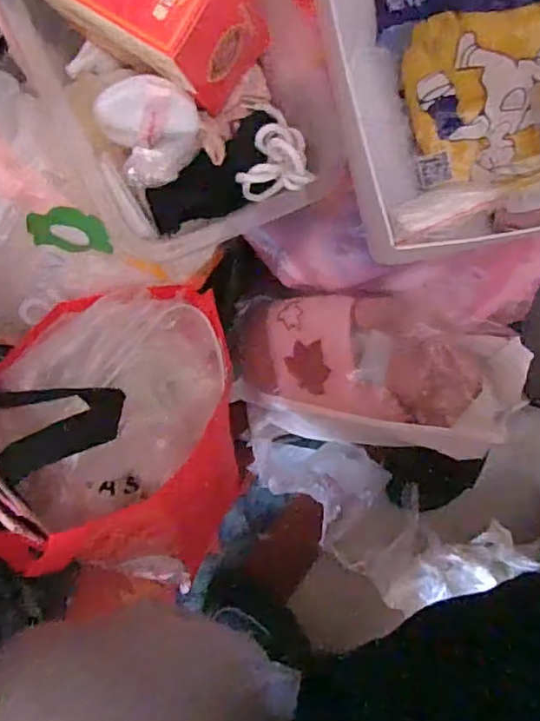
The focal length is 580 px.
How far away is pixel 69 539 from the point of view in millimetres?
423

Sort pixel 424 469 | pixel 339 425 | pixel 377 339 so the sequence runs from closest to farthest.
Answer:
pixel 377 339, pixel 339 425, pixel 424 469

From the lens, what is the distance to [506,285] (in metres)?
0.502

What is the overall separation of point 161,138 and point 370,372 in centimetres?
25.9

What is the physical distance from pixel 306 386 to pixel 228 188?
8.36 inches

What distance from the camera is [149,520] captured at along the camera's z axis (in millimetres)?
458

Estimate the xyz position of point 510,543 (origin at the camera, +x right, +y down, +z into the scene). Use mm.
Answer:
(257, 194, 618)

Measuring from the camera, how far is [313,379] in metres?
0.552

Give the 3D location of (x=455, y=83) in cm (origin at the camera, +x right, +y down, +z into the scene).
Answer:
(13.1, -19.5, 38.7)

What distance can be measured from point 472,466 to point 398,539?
0.366 ft

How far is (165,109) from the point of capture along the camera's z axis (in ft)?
1.260

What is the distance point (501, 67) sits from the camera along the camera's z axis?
15.01 inches

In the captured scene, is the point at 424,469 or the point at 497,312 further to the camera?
the point at 424,469

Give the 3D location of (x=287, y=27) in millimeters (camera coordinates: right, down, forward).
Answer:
(13, -247, 411)

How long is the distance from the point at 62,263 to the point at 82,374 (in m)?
0.107

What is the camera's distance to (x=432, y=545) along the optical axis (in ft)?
2.031

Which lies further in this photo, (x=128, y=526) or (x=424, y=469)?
(x=424, y=469)

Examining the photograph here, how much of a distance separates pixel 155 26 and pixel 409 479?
493mm

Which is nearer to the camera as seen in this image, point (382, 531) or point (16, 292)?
point (16, 292)

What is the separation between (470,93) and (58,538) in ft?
1.386

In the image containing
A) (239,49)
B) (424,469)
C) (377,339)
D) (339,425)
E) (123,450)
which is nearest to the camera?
(239,49)

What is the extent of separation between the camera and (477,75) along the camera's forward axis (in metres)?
0.384

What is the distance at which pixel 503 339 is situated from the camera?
1.664 feet
